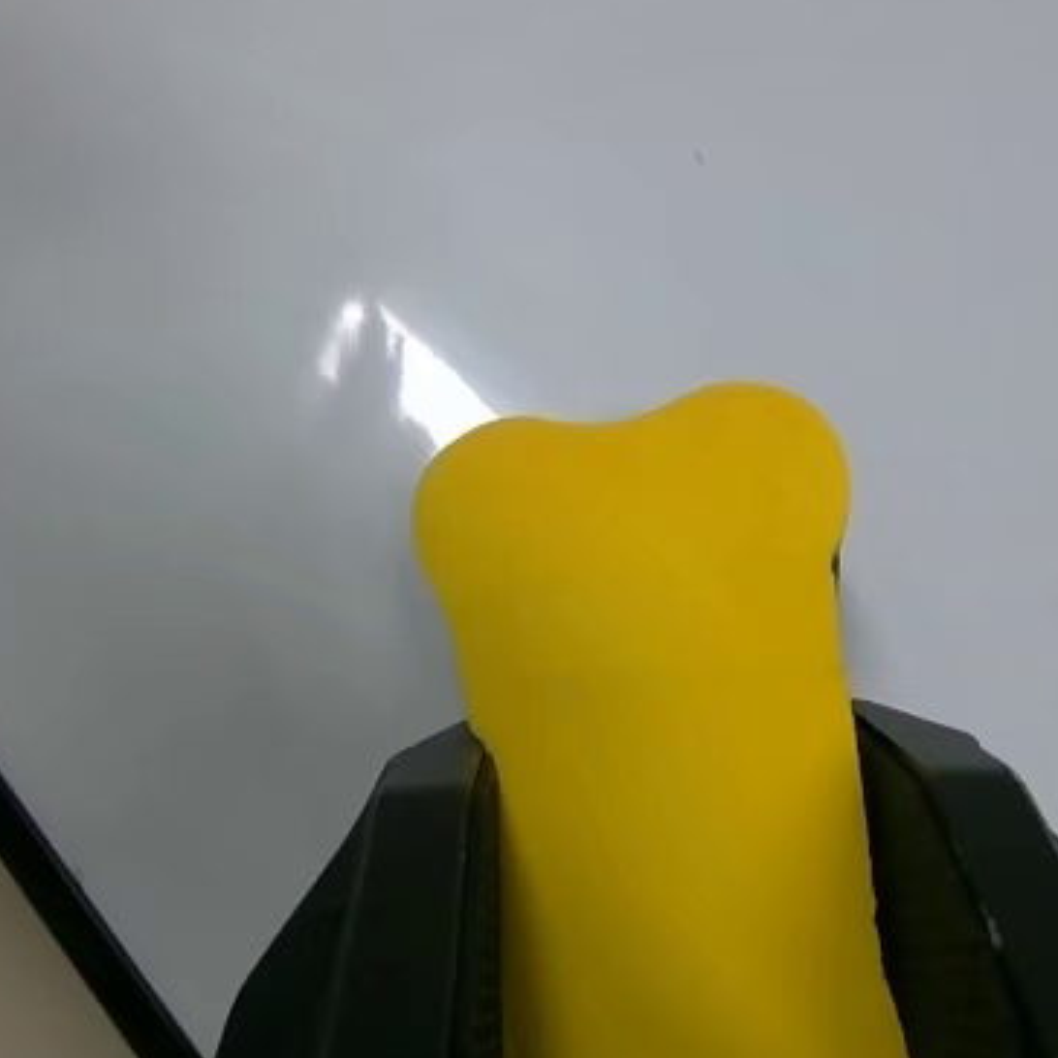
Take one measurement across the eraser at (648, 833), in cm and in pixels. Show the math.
Real size ~ 2.6 cm
Endpoints: (505, 849), (860, 811)
Size in the image = sqrt((860 - 505)**2 + (849 - 811)**2) = 357 px
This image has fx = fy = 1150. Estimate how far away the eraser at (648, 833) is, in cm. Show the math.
Distance from the camera = focal length * real size / size in the image = 1150 * 2.6 / 357 = 8.4 cm
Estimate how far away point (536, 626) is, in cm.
9.0
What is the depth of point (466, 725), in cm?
9.2
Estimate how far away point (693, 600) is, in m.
0.09
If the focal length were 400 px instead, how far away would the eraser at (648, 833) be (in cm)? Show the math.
Distance from the camera = focal length * real size / size in the image = 400 * 2.6 / 357 = 2.9 cm
